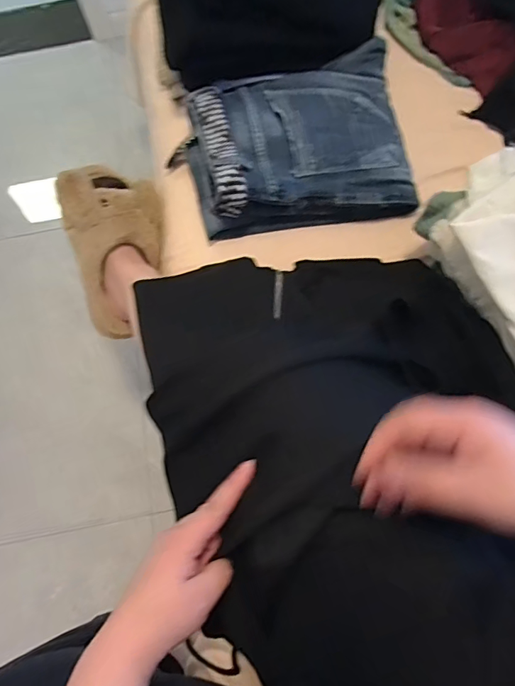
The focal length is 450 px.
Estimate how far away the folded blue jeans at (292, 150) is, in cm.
67.5
